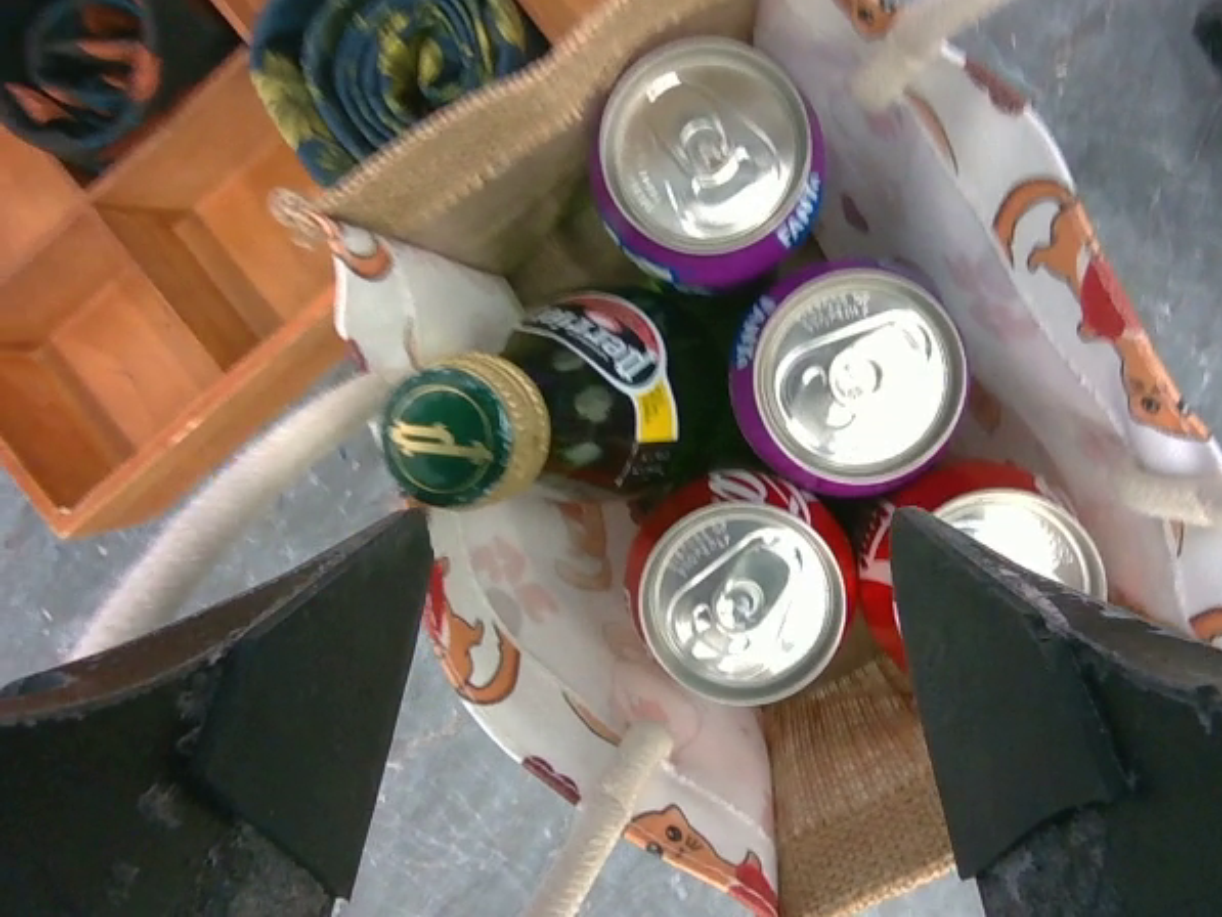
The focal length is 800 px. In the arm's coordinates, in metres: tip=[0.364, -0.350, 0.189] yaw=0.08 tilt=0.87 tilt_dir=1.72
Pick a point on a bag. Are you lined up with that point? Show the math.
Bag: at (799, 805)
Spot straight below the gripper: (679, 492)
Error right in the picture ≈ 0.032 m
Error up in the picture ≈ -0.081 m
Picture right, in the arm's axes = (cos(yaw), sin(yaw)) = (cos(0.08), sin(0.08)) = (0.997, 0.080)
Picture up, in the arm's axes = (-sin(yaw), cos(yaw)) = (-0.080, 0.997)
Move = error right × picture right + error up × picture up = 0.032 × (0.997, 0.080) + (-0.081) × (-0.080, 0.997) = (0.038, -0.078) m
Goal = tip + move = (0.364, -0.350) + (0.038, -0.078) = (0.402, -0.428) m
Length of the move = √(0.038² + (-0.078)²) = 0.087 m
Lined up (within 0.02 m)? 0.087 ≥ 0.02, so no
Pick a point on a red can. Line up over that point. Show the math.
Red can: at (739, 584)
Spot straight below the gripper: (679, 492)
Error right in the picture ≈ 0.016 m
Error up in the picture ≈ -0.023 m
Picture right, in the arm's axes = (cos(yaw), sin(yaw)) = (cos(0.08), sin(0.08)) = (0.997, 0.080)
Picture up, in the arm's axes = (-sin(yaw), cos(yaw)) = (-0.080, 0.997)
Move = error right × picture right + error up × picture up = 0.016 × (0.997, 0.080) + (-0.023) × (-0.080, 0.997) = (0.018, -0.022) m
Goal = tip + move = (0.364, -0.350) + (0.018, -0.022) = (0.382, -0.372) m
Length of the move = √(0.018² + (-0.022)²) = 0.028 m
Already lined up (within 0.02 m)? 0.028 ≥ 0.02, so no
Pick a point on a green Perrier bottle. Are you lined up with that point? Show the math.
Green Perrier bottle: at (602, 400)
Spot straight below the gripper: (679, 492)
Error right in the picture ≈ -0.016 m
Error up in the picture ≈ 0.024 m
Picture right, in the arm's axes = (cos(yaw), sin(yaw)) = (cos(0.08), sin(0.08)) = (0.997, 0.080)
Picture up, in the arm's axes = (-sin(yaw), cos(yaw)) = (-0.080, 0.997)
Move = error right × picture right + error up × picture up = -0.016 × (0.997, 0.080) + 0.024 × (-0.080, 0.997) = (-0.018, 0.023) m
Goal = tip + move = (0.364, -0.350) + (-0.018, 0.023) = (0.346, -0.327) m
Length of the move = √((-0.018)² + 0.023²) = 0.029 m
Lined up (within 0.02 m)? 0.029 ≥ 0.02, so no
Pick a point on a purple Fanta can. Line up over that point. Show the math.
Purple Fanta can: at (707, 158)
Spot straight below the gripper: (679, 492)
Error right in the picture ≈ 0.009 m
Error up in the picture ≈ 0.087 m
Picture right, in the arm's axes = (cos(yaw), sin(yaw)) = (cos(0.08), sin(0.08)) = (0.997, 0.080)
Picture up, in the arm's axes = (-sin(yaw), cos(yaw)) = (-0.080, 0.997)
Move = error right × picture right + error up × picture up = 0.009 × (0.997, 0.080) + 0.087 × (-0.080, 0.997) = (0.002, 0.087) m
Goal = tip + move = (0.364, -0.350) + (0.002, 0.087) = (0.366, -0.263) m
Length of the move = √(0.002² + 0.087²) = 0.087 m
Already lined up (within 0.02 m)? 0.087 ≥ 0.02, so no
